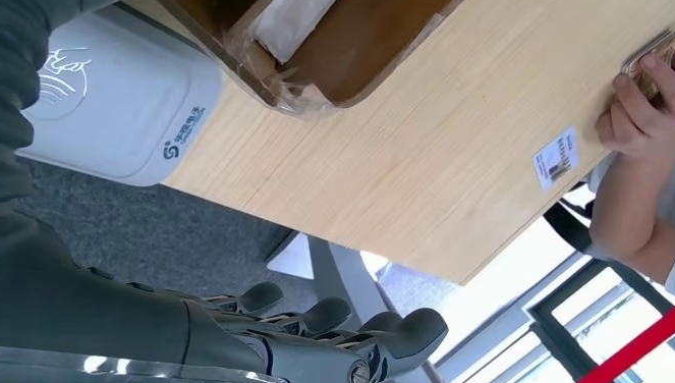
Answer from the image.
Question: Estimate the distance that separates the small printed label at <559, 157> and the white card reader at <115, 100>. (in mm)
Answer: 465 mm

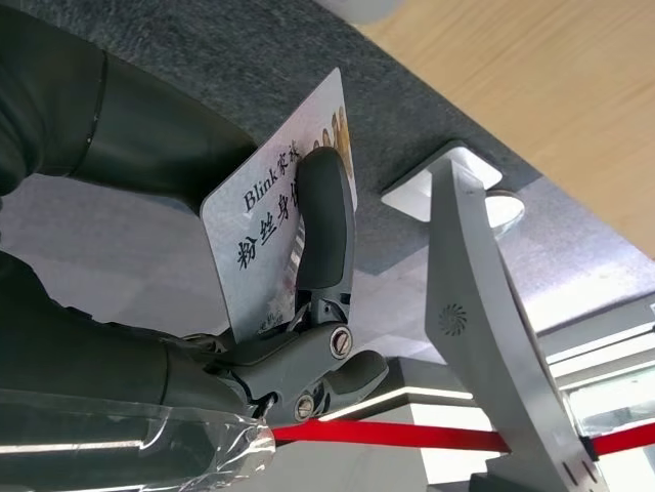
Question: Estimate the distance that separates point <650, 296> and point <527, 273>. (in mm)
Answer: 1212 mm

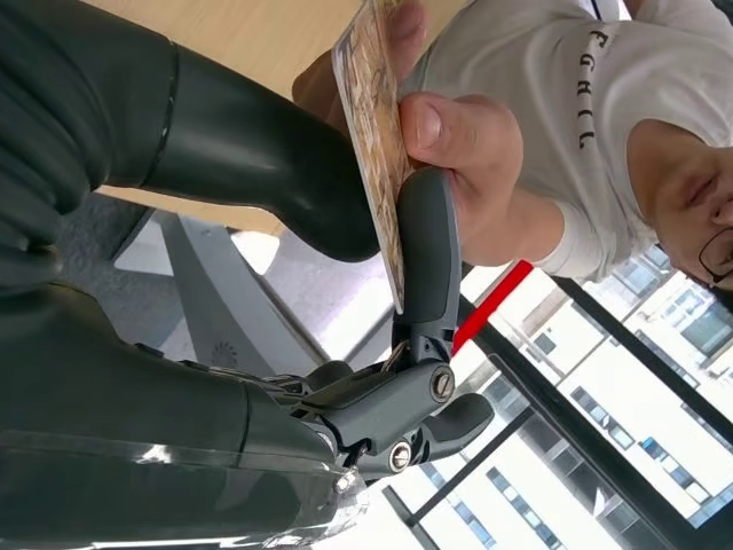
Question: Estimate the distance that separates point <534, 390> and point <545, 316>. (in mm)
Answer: 705 mm

